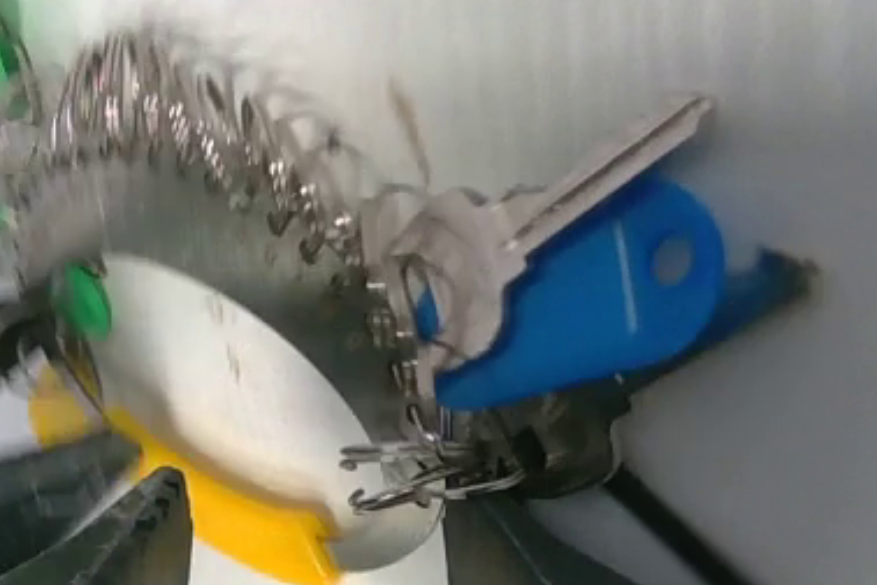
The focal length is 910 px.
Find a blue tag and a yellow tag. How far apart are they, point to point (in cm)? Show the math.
Blue tag: at (620, 291), depth: about 10.6 cm
Yellow tag: at (281, 539), depth: about 18.6 cm
Gap in the image plane: about 6.1 cm
Depth gap = 18.6 - 10.6 = 8.0 cm
Total distance = sqrt(gap in the image plane^2 + depth gap^2) = sqrt(6.1^2 + 8.0^2) = 10.1 cm
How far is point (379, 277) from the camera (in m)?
0.142
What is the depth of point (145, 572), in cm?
11.1
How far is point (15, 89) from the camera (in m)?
0.207
